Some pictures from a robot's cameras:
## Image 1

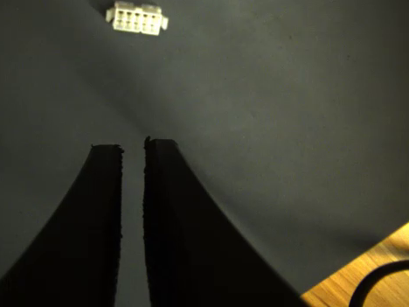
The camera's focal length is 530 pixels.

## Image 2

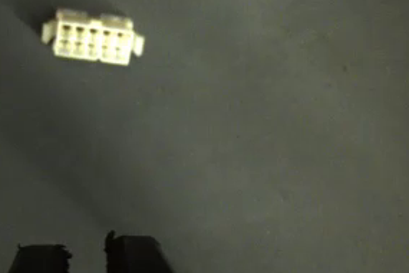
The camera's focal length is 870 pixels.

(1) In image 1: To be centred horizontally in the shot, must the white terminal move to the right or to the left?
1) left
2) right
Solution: 2
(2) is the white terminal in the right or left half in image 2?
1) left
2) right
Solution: 1
